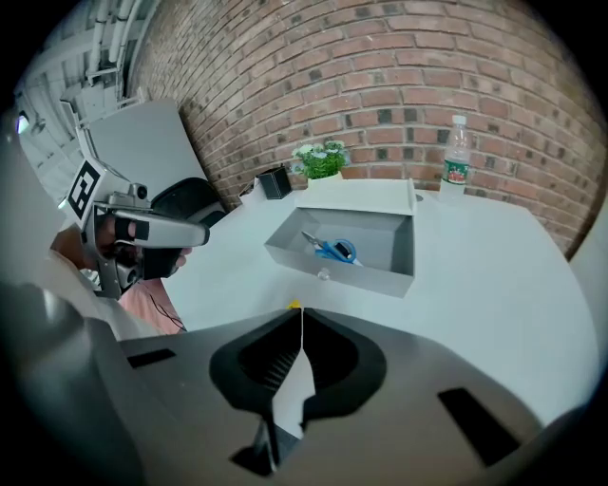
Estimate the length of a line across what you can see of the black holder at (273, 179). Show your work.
Physical size ~ 11.2 cm
Opposite edges: (263, 188), (288, 178)
Size in pixels = sqrt((288 - 263)**2 + (188 - 178)**2) = 27 px
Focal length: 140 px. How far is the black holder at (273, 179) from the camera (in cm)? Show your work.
Depth = focal length * physical size / size in pixels = 140 * 11.2 / 27 = 58.1 cm
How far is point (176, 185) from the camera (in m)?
0.562
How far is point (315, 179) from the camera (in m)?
0.424
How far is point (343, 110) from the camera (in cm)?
34.8
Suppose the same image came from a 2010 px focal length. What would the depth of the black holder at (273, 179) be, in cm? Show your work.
Depth = focal length * physical size / size in pixels = 2010 * 11.2 / 27 = 833.8 cm
